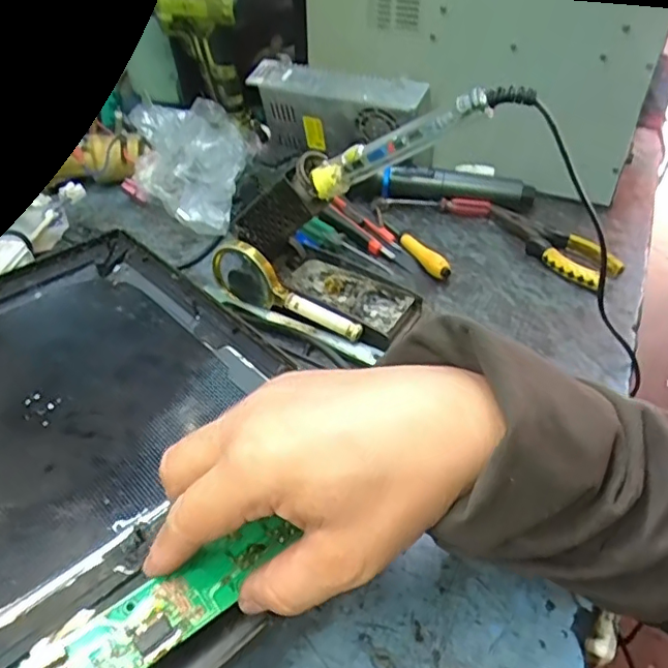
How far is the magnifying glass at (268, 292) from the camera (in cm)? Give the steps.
Edges: (219, 245), (353, 342)
Physical span ≈ 13.8 cm
Apparent span = √((353 - 219)² + (342 - 245)²) = 165 px
Focal length ≈ 600 px
Depth = focal length · physical span / apparent span = 600 · 13.8 / 165 = 50.2 cm
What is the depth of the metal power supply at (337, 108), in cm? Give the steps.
Edges: (246, 82), (430, 109)
Physical span ≈ 22.0 cm
Apparent span = √((430 - 246)² + (109 - 82)²) = 186 px
Depth = focal length · physical span / apparent span = 600 · 22.0 / 186 = 71.0 cm
